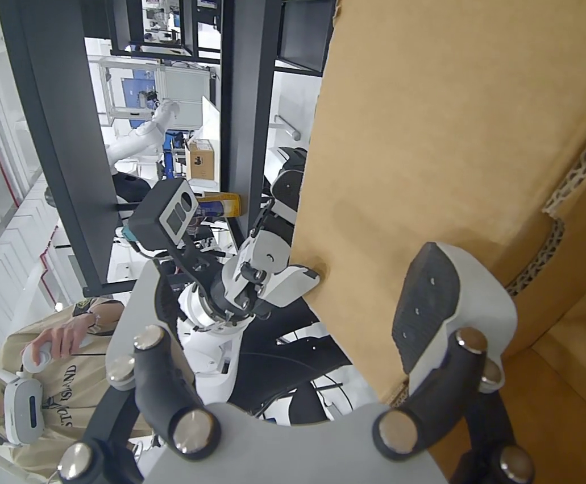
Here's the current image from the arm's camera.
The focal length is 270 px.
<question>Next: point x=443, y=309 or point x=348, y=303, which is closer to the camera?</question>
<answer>point x=443, y=309</answer>
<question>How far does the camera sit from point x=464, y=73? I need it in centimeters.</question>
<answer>roughly 8.5 centimeters</answer>
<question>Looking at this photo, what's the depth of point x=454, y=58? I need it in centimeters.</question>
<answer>roughly 8.7 centimeters</answer>
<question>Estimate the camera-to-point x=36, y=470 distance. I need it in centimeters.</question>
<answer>roughly 67.6 centimeters</answer>
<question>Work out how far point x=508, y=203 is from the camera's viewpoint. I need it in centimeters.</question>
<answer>roughly 8.4 centimeters</answer>
